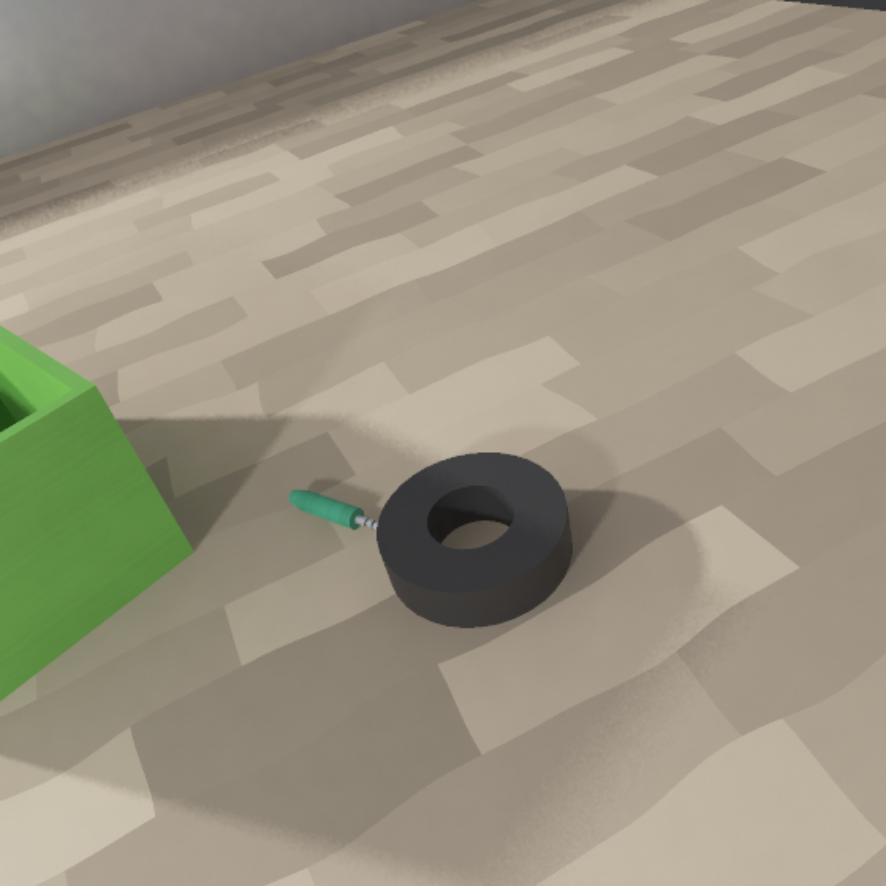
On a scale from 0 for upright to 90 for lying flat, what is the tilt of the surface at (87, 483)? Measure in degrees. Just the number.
0
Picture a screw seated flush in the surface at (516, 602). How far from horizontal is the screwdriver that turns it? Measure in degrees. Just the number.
0
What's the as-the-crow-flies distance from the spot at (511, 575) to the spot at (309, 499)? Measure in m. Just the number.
0.104
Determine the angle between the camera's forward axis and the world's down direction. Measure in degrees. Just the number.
52
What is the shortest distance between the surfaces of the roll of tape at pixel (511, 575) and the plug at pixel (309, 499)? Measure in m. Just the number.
0.004
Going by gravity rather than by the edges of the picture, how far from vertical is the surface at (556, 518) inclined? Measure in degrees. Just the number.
89
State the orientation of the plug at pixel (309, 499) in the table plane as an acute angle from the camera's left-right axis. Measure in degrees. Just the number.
33
